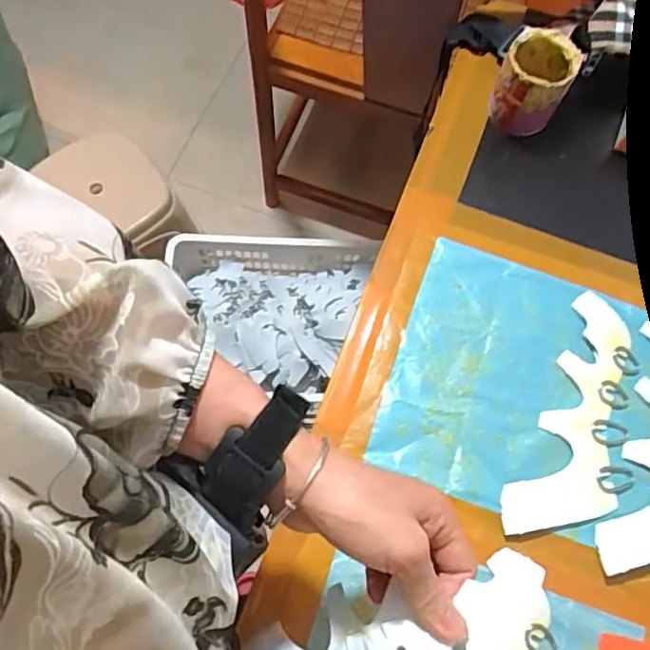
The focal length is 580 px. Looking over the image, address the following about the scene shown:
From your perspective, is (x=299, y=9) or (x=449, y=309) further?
(x=299, y=9)

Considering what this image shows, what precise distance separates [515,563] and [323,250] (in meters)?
0.739

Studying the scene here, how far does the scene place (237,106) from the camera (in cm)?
142.4

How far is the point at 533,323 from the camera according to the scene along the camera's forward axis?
1.709ft

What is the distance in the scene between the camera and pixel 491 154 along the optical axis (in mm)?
581

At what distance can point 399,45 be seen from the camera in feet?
2.831

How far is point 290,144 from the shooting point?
4.192 feet

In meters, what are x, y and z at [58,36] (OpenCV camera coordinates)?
(-0.728, -0.788, 1.596)

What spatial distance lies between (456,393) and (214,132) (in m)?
1.124

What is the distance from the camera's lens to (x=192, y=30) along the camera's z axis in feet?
5.278

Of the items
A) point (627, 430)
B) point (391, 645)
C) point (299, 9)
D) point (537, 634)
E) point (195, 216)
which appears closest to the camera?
point (391, 645)

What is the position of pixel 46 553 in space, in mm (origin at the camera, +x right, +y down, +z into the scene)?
(-87, 71, 183)

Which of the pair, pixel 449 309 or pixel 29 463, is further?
pixel 449 309

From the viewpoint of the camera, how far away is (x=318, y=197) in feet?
4.217

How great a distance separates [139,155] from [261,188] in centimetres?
30.8

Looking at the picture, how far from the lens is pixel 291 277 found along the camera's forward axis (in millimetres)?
1174

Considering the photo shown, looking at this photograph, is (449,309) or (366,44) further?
(366,44)

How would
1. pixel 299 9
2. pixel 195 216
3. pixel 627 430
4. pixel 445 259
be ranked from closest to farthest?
pixel 627 430 → pixel 445 259 → pixel 299 9 → pixel 195 216

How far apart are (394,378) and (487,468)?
104 millimetres

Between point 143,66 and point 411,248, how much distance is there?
4.316 ft

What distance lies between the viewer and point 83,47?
5.294 feet

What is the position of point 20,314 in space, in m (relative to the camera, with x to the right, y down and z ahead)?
(-0.133, -0.005, 0.255)

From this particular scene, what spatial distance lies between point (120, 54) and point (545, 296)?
157.4cm
